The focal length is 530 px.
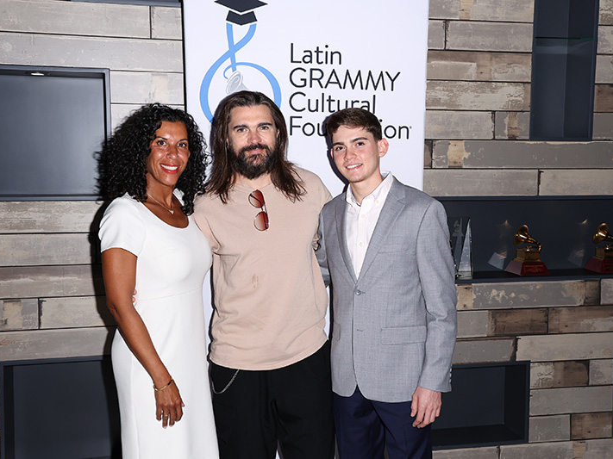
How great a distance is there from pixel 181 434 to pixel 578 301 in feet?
6.90

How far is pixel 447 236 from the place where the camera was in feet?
6.11

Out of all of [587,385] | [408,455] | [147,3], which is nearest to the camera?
[408,455]

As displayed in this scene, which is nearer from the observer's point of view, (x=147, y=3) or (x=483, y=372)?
(x=147, y=3)

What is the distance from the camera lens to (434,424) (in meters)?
3.08

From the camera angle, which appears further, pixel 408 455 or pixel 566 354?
pixel 566 354

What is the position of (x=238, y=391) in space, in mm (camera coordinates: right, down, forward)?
(-247, 589, 1945)

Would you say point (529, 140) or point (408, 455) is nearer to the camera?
point (408, 455)

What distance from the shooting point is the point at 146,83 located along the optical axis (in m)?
2.44

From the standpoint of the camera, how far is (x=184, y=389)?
71.5 inches

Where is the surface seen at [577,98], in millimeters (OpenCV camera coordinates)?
(1460, -706, 2861)

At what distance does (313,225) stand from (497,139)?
4.03 feet

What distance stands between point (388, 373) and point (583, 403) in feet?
5.25

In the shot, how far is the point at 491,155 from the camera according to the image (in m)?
2.70

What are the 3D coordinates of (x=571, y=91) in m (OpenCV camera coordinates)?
(1.46, -0.76, 2.92)

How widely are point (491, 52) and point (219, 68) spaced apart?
1.36m

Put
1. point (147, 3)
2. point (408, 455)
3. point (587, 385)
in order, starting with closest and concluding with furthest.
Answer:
point (408, 455)
point (147, 3)
point (587, 385)

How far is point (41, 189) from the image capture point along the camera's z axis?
2.65 m

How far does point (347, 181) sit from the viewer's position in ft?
8.02

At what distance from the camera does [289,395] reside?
196cm

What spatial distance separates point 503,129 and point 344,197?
1157mm

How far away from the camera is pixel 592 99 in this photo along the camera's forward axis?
2723 millimetres

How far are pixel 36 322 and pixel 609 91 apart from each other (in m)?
3.03
